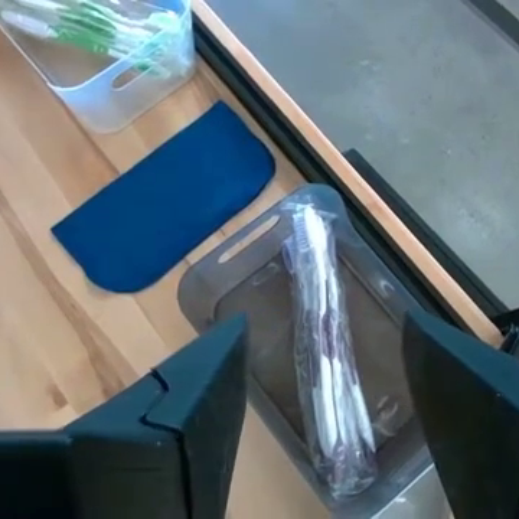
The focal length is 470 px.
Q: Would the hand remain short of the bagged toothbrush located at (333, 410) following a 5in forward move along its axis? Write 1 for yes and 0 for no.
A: 1
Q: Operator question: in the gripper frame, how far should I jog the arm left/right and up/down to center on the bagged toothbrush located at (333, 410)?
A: 0.7in to the right, then 6.2in down
